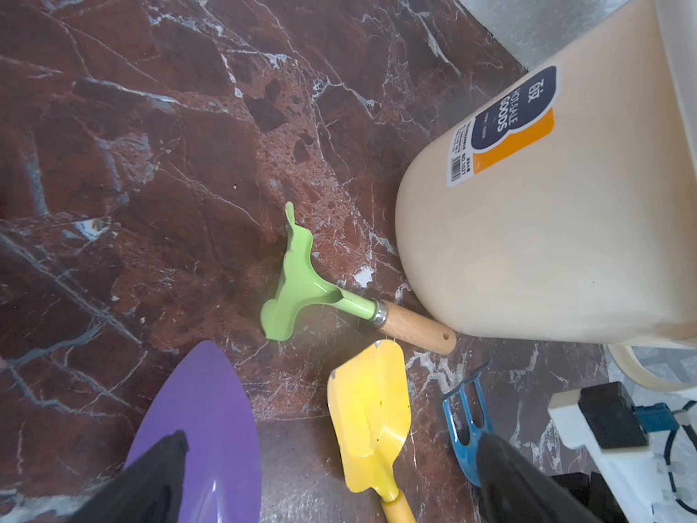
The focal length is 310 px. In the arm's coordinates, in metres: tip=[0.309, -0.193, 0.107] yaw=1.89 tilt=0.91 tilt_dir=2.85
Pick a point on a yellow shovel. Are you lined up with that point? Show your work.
Yellow shovel: at (369, 404)
Where the gripper would land if lowered straight down: (233, 410)
Gap right in the picture ≈ 0.098 m
Gap up in the picture ≈ -0.006 m
Picture right, in the arm's axes = (cos(yaw), sin(yaw)) = (cos(1.89), sin(1.89)) = (-0.314, 0.949)
Picture up, in the arm's axes = (-sin(yaw), cos(yaw)) = (-0.949, -0.314)
Move = gap right · picture right + gap up · picture up = 0.098 · (-0.314, 0.949) + (-0.006) · (-0.949, -0.314) = (-0.025, 0.095) m
Goal = tip + move = (0.309, -0.193) + (-0.025, 0.095) = (0.284, -0.098) m
Length of the move = √((-0.025)² + 0.095²) = 0.098 m
Lined up (within 0.02 m)? 0.098 ≥ 0.02, so no
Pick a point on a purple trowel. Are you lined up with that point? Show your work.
Purple trowel: at (200, 404)
Where the gripper would land if lowered straight down: (233, 410)
Gap right in the picture ≈ -0.017 m
Gap up in the picture ≈ 0.005 m
Picture right, in the arm's axes = (cos(yaw), sin(yaw)) = (cos(1.89), sin(1.89)) = (-0.314, 0.949)
Picture up, in the arm's axes = (-sin(yaw), cos(yaw)) = (-0.949, -0.314)
Move = gap right · picture right + gap up · picture up = -0.017 · (-0.314, 0.949) + 0.005 · (-0.949, -0.314) = (0.001, -0.018) m
Goal = tip + move = (0.309, -0.193) + (0.001, -0.018) = (0.310, -0.211) m
Length of the move = √(0.001² + (-0.018)²) = 0.018 m
Lined up (within 0.02 m)? 0.018 < 0.02, so yes
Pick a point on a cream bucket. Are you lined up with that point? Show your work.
Cream bucket: at (581, 225)
Where the gripper would land if lowered straight down: (233, 410)
Gap right in the picture ≈ 0.119 m
Gap up in the picture ≈ 0.082 m
Picture right, in the arm's axes = (cos(yaw), sin(yaw)) = (cos(1.89), sin(1.89)) = (-0.314, 0.949)
Picture up, in the arm's axes = (-sin(yaw), cos(yaw)) = (-0.949, -0.314)
Move = gap right · picture right + gap up · picture up = 0.119 · (-0.314, 0.949) + 0.082 · (-0.949, -0.314) = (-0.115, 0.087) m
Goal = tip + move = (0.309, -0.193) + (-0.115, 0.087) = (0.194, -0.106) m
Length of the move = √((-0.115)² + 0.087²) = 0.144 m
Lined up (within 0.02 m)? 0.144 ≥ 0.02, so no
